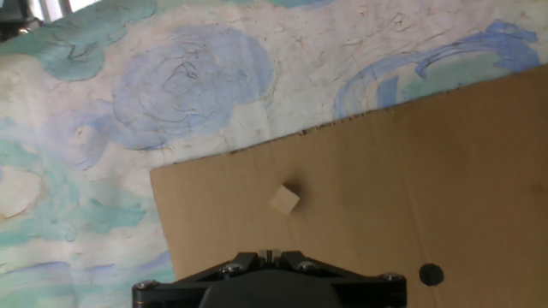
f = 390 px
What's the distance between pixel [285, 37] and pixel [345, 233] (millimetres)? Somewhere around 190 mm.
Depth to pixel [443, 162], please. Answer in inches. It's 13.9 in away.
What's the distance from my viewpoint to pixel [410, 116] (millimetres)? Maybe 353 mm.
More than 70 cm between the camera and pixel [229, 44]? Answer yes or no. no
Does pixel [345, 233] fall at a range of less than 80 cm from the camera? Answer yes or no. yes
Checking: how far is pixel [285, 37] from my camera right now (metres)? It's 0.358 m away.
